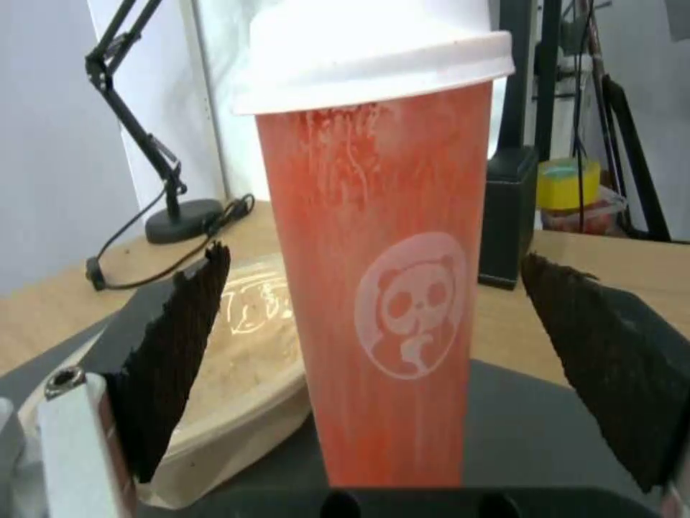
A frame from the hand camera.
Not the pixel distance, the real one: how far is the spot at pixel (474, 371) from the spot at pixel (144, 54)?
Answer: ~36.9 in
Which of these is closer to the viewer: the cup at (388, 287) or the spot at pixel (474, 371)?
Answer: The cup at (388, 287)
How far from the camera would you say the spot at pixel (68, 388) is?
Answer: ~2.6 in
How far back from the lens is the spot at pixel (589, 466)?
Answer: ~8.0 in
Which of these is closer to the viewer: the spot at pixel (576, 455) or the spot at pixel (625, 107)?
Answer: The spot at pixel (576, 455)
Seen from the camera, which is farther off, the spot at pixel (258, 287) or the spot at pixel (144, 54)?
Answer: The spot at pixel (144, 54)
